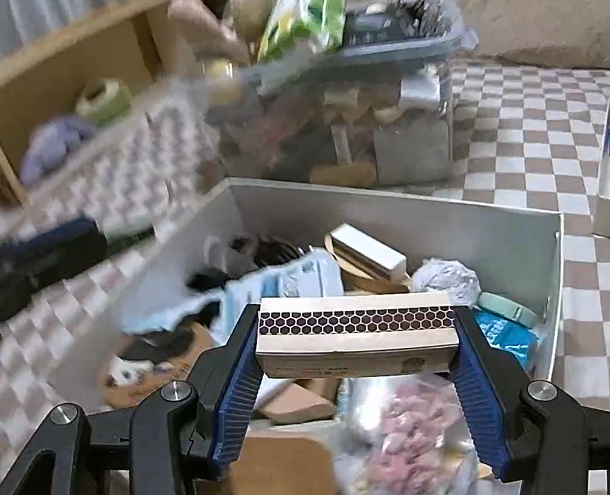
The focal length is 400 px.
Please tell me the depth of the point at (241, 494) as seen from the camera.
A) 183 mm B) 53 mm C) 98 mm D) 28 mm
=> A)
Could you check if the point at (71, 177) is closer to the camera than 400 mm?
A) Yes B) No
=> B)
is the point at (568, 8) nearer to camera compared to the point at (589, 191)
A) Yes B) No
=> B)
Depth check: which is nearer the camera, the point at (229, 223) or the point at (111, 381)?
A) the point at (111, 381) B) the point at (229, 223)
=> A)
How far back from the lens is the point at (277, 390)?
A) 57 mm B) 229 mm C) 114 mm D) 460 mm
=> B)
